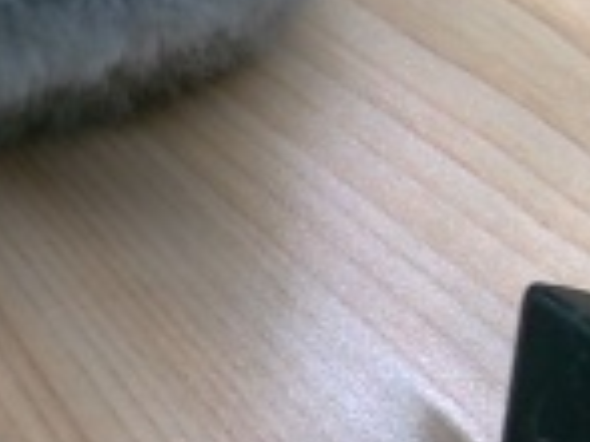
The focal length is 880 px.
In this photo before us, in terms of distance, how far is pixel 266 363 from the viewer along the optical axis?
11.5cm

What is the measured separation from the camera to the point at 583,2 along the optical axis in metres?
0.157

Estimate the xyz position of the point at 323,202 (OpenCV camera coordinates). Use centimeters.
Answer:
(0.3, -0.2, 12.9)

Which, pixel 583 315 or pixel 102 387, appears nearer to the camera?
pixel 583 315

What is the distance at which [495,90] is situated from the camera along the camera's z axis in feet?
0.475

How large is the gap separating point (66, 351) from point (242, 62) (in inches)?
2.19

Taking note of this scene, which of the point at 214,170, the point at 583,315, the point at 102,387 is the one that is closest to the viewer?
the point at 583,315

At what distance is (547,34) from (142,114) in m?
0.066

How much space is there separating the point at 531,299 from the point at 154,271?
0.164 feet

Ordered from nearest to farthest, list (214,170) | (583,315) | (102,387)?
(583,315) → (102,387) → (214,170)

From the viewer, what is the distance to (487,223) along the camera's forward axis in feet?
0.433

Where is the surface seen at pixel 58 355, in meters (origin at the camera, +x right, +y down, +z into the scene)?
(-0.031, 0.018, 0.110)

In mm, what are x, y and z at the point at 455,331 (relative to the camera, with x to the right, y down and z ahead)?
(20, 15, 122)

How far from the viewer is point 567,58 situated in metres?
0.150

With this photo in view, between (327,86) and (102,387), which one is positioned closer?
(102,387)

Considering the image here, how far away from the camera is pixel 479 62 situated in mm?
147

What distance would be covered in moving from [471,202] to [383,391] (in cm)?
3.3

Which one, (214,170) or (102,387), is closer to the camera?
(102,387)

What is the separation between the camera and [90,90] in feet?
0.412

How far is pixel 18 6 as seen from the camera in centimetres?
10.6

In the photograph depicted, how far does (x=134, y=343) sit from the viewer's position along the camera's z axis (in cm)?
11.3

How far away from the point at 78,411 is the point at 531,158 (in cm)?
7.6

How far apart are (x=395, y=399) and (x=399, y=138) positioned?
0.041 metres
